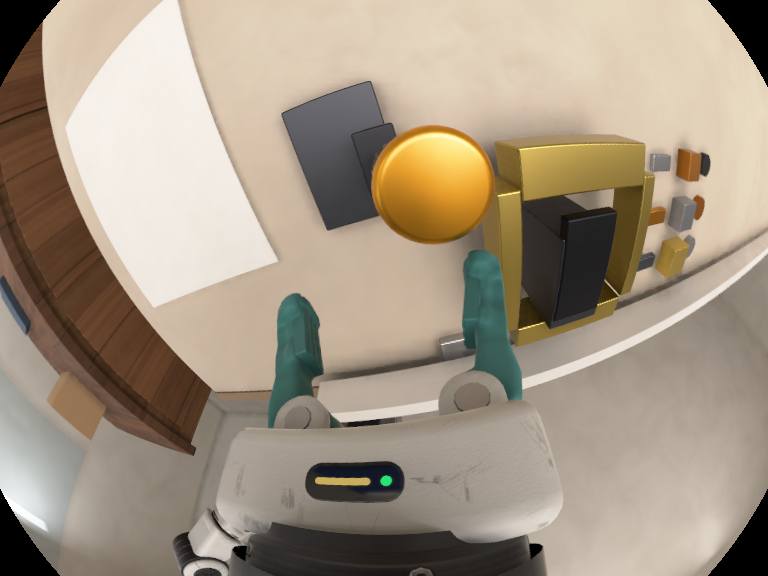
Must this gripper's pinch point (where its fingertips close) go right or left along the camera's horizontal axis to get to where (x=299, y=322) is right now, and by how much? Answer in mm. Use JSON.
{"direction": "left", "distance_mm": 37}

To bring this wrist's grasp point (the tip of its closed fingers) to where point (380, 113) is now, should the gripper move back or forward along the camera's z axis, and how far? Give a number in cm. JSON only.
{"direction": "forward", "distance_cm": 5.5}

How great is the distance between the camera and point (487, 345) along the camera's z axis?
0.07 m

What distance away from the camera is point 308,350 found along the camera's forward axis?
9.5 centimetres

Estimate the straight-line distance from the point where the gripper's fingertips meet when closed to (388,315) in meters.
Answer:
0.20

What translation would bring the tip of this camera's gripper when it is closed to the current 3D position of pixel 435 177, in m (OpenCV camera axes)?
(0.016, -0.037, -0.044)

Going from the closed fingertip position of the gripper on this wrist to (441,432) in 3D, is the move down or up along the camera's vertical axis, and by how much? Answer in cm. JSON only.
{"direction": "down", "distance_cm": 2.5}

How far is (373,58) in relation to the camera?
0.16m

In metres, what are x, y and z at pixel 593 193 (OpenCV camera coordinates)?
(0.242, -0.109, 0.220)

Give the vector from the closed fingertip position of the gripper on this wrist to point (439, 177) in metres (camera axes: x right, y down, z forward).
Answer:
(0.017, -0.037, -0.044)

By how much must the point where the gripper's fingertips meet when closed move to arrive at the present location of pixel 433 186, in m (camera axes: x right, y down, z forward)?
(0.015, -0.034, -0.042)

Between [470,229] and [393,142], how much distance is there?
41 millimetres

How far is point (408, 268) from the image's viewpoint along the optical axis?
0.28 metres

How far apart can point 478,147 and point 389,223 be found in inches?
1.60

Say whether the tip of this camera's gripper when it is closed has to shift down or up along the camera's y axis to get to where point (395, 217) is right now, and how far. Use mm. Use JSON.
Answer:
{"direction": "up", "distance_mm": 25}

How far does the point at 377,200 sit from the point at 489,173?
39 mm

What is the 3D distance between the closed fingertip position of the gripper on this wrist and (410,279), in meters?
0.17

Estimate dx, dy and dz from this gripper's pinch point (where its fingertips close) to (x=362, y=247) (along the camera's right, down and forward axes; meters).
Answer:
(-0.023, -0.043, 0.145)

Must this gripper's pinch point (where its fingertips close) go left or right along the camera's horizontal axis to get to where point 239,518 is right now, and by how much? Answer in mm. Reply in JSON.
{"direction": "left", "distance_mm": 31}

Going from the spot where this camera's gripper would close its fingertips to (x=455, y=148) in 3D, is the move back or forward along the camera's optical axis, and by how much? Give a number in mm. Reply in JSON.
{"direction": "back", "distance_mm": 50}
